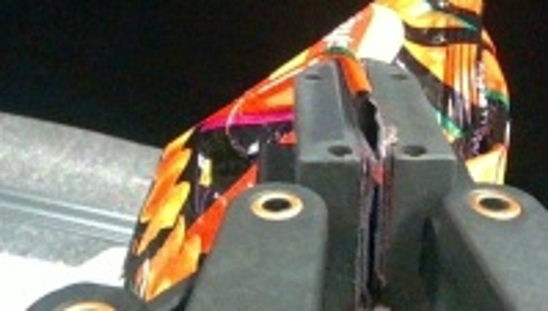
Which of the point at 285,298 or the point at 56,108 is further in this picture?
the point at 56,108

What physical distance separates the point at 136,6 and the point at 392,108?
116.5cm

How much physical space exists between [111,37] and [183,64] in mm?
159

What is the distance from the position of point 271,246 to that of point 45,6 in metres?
1.291

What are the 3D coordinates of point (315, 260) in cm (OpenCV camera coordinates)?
(0.5, 1.1, 6.6)

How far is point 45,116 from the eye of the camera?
56.08 inches

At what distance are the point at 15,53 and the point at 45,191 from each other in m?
0.334

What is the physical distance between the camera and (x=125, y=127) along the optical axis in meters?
1.385

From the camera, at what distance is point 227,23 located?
3.831ft

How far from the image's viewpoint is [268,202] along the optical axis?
77 mm

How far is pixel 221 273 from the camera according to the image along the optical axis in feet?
0.213

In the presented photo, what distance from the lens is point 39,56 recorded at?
4.305 ft

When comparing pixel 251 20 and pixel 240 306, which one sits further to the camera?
pixel 251 20

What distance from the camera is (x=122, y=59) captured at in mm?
1269

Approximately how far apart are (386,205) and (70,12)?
4.125 ft

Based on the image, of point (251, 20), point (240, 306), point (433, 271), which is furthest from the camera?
point (251, 20)

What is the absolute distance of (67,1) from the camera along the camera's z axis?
1.207m

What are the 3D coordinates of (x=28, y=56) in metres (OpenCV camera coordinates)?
(-0.539, -0.220, 1.319)

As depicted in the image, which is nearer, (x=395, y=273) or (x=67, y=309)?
(x=67, y=309)

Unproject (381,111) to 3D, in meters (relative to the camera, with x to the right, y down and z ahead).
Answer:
(0.017, -0.007, 0.095)

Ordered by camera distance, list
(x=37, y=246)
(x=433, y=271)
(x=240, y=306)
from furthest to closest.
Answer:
(x=37, y=246)
(x=433, y=271)
(x=240, y=306)

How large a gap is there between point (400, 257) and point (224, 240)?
0.095 ft

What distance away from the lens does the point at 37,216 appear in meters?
1.383
